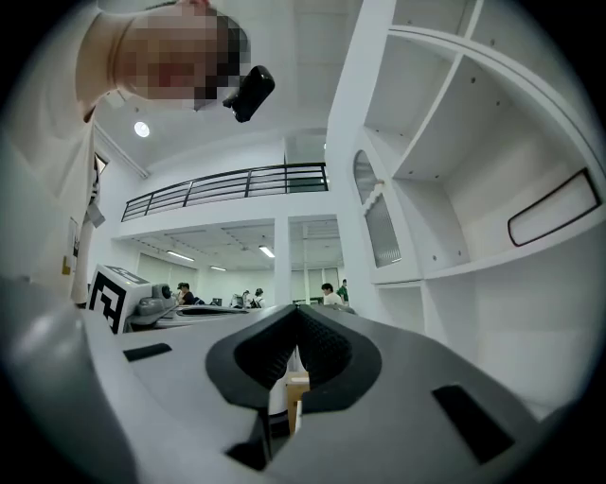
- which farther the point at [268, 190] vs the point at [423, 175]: the point at [268, 190]
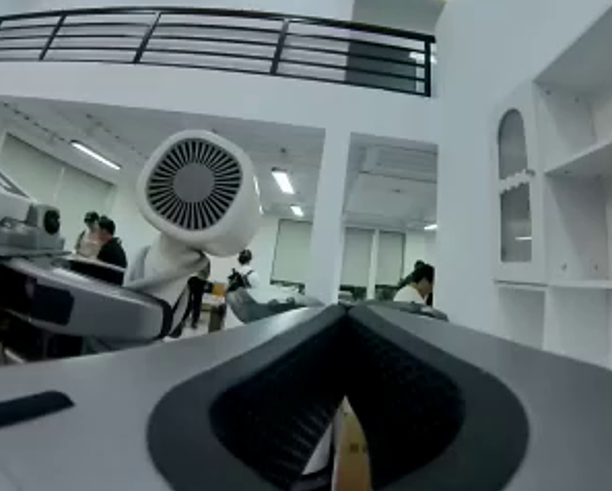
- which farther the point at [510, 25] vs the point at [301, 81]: the point at [301, 81]
